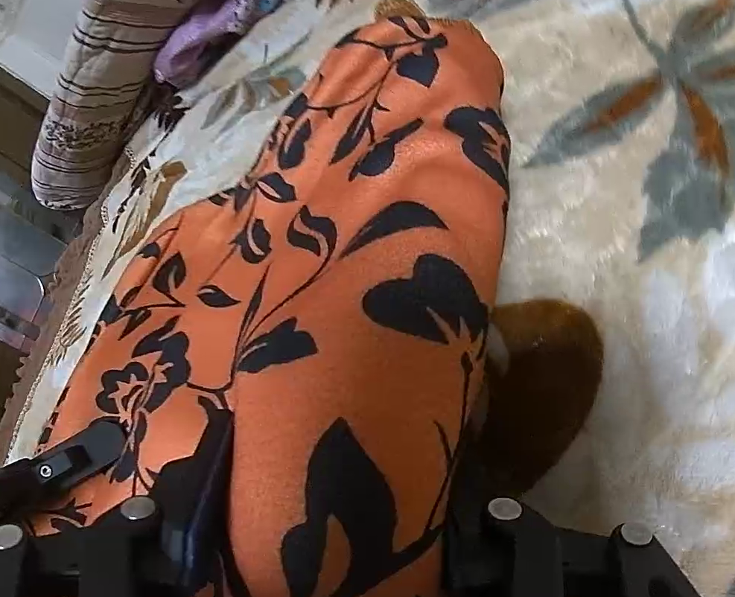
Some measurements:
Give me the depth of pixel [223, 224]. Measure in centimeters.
22.0 cm
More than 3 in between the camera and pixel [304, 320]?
Yep
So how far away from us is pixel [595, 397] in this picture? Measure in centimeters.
12.0 cm
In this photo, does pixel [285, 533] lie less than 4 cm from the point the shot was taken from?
Nope
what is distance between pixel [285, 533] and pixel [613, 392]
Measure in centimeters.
9.8 cm
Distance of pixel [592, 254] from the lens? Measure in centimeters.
14.1 cm
